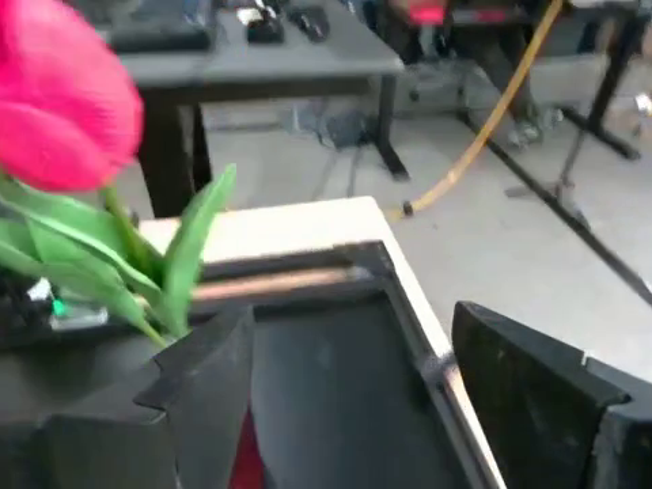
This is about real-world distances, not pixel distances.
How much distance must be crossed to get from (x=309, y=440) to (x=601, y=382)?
0.326 m

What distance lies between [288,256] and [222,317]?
0.416 m

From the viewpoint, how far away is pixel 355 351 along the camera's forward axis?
0.427 metres

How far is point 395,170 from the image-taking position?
91.41 inches

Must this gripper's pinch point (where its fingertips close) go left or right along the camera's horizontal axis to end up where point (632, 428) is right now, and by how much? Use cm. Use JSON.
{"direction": "right", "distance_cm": 2.9}

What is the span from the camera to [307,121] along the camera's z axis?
2718 millimetres

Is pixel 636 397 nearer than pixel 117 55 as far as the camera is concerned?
Yes

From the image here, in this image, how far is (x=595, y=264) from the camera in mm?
1800

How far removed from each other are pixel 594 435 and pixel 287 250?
18.48 inches

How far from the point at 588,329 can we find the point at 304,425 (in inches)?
58.97

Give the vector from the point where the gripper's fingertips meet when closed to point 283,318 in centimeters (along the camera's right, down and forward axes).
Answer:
(-5.4, 5.8, 34.6)

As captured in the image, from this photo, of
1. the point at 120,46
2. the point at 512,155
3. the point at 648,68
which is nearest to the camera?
the point at 120,46

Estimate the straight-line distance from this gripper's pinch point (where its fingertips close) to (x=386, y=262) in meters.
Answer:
0.391

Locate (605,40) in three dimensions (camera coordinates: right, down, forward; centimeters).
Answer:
(223.3, -163.7, 351.8)

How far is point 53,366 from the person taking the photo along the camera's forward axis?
0.408 m

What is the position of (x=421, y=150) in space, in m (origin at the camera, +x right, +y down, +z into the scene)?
(0.551, -0.544, 2.544)

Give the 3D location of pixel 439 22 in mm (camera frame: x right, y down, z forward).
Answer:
(457, -896, 1771)

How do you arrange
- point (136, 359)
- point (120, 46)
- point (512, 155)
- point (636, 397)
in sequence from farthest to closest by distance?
point (512, 155) → point (120, 46) → point (136, 359) → point (636, 397)

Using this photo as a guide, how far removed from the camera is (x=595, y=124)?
2.708 metres

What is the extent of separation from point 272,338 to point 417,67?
3.058m

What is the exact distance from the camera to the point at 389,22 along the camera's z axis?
6.527ft

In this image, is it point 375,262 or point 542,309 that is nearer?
point 375,262

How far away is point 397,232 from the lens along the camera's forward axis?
6.362ft

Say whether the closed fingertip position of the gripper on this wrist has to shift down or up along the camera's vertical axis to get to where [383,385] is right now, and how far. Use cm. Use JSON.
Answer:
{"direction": "down", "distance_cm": 10.8}

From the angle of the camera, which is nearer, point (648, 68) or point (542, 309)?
point (542, 309)

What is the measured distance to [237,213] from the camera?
58.9cm

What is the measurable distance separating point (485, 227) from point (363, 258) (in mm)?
1624
